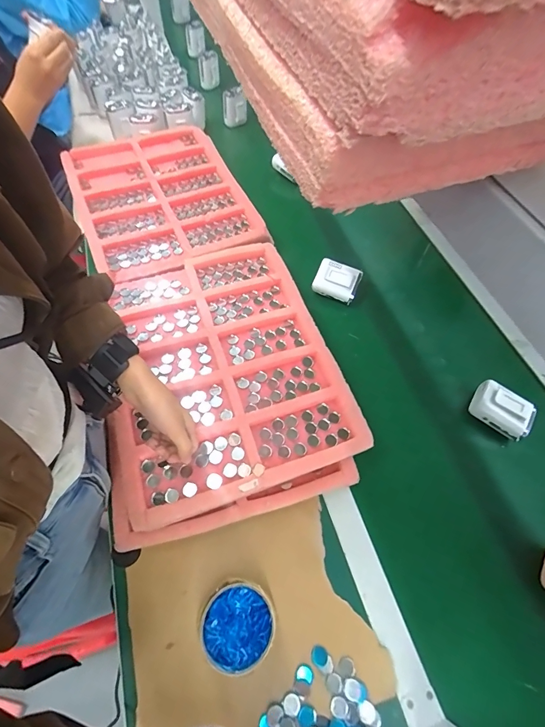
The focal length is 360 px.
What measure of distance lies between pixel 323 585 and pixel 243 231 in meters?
0.623

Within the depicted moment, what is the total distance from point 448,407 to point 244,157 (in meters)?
0.898

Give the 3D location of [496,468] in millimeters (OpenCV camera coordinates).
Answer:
(350, 163, 556)

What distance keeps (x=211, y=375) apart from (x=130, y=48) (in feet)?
3.940

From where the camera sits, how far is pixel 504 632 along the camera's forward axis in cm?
45.2

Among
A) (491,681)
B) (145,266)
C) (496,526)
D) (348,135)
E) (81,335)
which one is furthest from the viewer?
(145,266)

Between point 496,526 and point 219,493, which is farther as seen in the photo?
point 496,526

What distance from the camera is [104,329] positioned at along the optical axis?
1.235 ft

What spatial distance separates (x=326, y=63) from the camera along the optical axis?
104 millimetres

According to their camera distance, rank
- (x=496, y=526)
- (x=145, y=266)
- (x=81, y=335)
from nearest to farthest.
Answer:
1. (x=81, y=335)
2. (x=496, y=526)
3. (x=145, y=266)

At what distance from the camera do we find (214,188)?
0.772 m

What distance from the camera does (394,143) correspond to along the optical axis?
0.360ft

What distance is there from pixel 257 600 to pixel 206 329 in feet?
1.252

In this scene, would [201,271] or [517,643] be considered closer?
[517,643]

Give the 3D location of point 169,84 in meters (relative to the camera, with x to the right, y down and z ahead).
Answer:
(-0.273, -0.743, 0.948)

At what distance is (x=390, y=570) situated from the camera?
0.508 metres

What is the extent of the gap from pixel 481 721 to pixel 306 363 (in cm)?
48.2

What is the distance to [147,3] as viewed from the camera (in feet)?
4.008

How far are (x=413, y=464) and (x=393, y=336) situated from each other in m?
0.232

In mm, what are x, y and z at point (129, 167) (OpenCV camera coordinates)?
(-318, -436, 793)

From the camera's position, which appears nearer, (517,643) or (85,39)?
(517,643)

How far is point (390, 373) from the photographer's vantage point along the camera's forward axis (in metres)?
0.654

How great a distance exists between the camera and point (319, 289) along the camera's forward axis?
694mm
